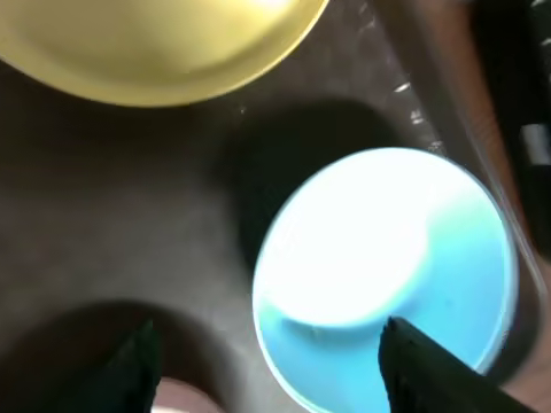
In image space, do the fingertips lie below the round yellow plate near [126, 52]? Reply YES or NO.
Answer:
YES.
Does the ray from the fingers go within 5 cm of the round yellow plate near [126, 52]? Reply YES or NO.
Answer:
NO
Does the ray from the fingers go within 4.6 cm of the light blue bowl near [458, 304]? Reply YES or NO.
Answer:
NO
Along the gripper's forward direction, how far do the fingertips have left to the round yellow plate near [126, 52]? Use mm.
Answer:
I'd say 114 mm.
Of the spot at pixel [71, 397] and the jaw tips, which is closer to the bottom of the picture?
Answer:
The spot at pixel [71, 397] is nearer the bottom of the picture than the jaw tips.
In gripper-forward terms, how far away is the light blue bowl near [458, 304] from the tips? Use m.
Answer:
The light blue bowl near [458, 304] is 0.076 m ahead.
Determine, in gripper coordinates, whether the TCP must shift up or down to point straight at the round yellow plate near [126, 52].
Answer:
To aim directly at the round yellow plate near [126, 52], the end effector must shift, in its own frame, up.
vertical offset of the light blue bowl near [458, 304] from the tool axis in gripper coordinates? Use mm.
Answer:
The up/down move of the end effector in its own frame that lines it up with the light blue bowl near [458, 304] is 54 mm down.
